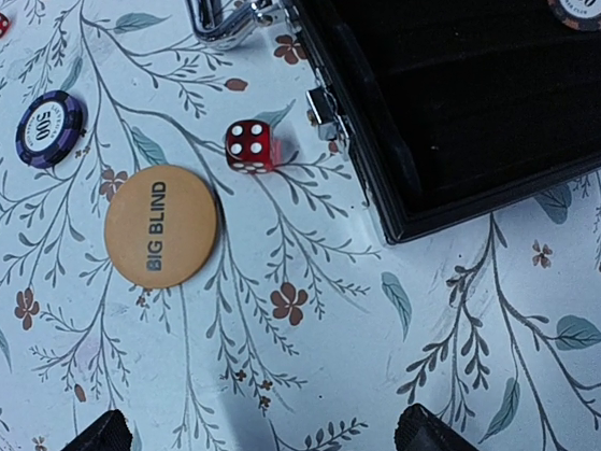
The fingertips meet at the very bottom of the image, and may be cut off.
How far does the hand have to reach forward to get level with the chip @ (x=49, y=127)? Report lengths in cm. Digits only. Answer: 9.8
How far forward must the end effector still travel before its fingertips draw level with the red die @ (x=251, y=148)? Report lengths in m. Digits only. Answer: 0.063
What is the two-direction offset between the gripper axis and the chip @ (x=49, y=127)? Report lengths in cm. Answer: 10.1 left, 7.3 up
